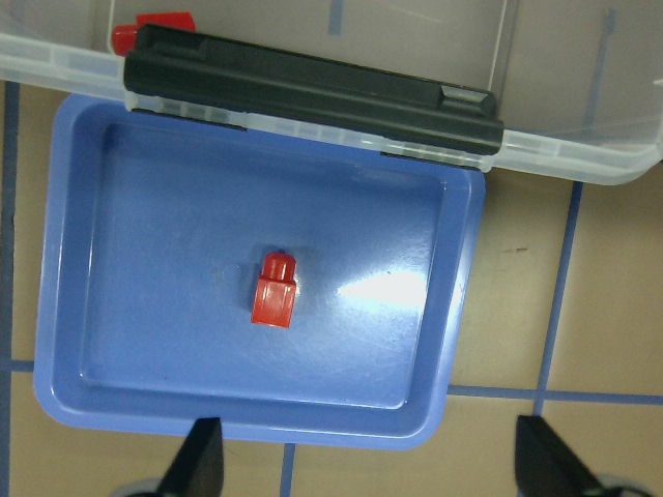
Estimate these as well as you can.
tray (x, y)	(62,260)
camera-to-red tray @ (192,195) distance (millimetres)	Red tray not visible
